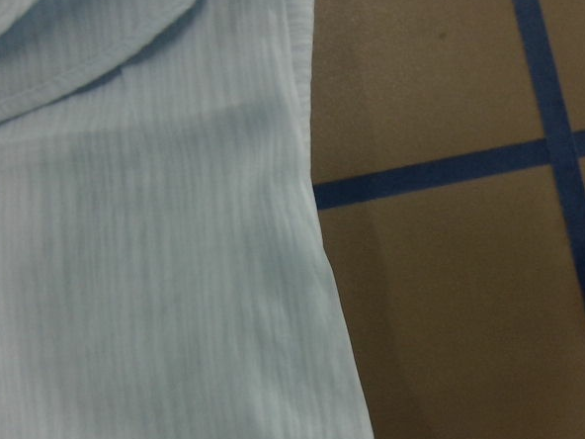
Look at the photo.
**Estimate how far the spot at pixel [573, 19] lies from the spot at pixel [24, 318] in the physical scene. Round it.**
9 inches

**What's the spatial distance between the spot at pixel [190, 96] and the spot at pixel [83, 24]? Round it.**
2 inches

**Give the depth of the spot at pixel [27, 346] relative to the camera. Round it.**
7 inches

**depth from camera for the spot at pixel [573, 19]
Round it.**
7 inches

**Looking at this photo, what's the depth of the spot at pixel [190, 96]? Round it.**
7 inches

**What's the camera's distance to the spot at pixel [24, 318]? Round it.**
7 inches

